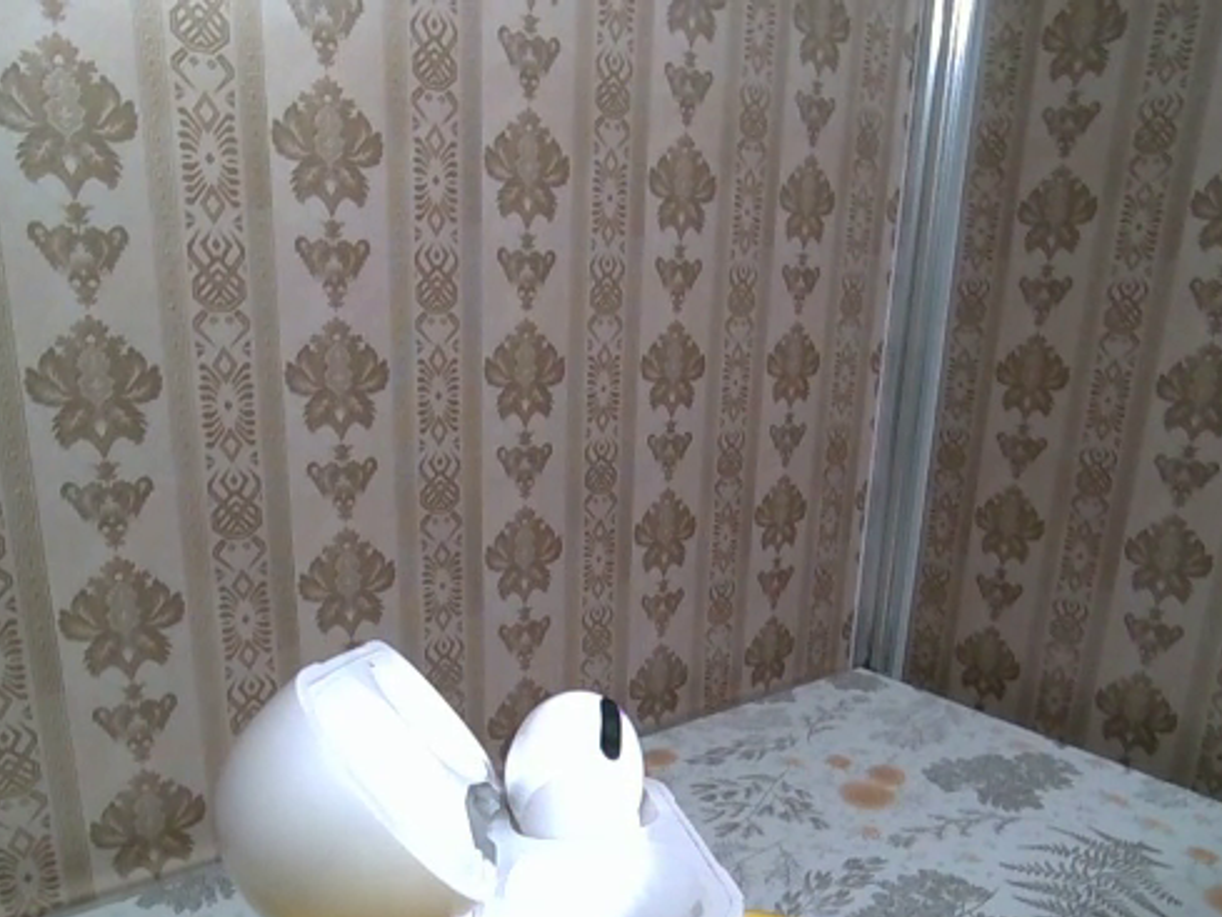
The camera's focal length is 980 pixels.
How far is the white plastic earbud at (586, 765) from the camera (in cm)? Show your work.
Actual size: about 1.2 cm
Opposite edges: (506, 765), (643, 765)
Apparent size = 643 - 506 = 137 px
Distance = focal length * actual size / apparent size = 980 * 1.2 / 137 = 8.6 cm
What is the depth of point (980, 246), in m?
0.874
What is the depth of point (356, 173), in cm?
59.2
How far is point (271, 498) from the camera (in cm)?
61.1
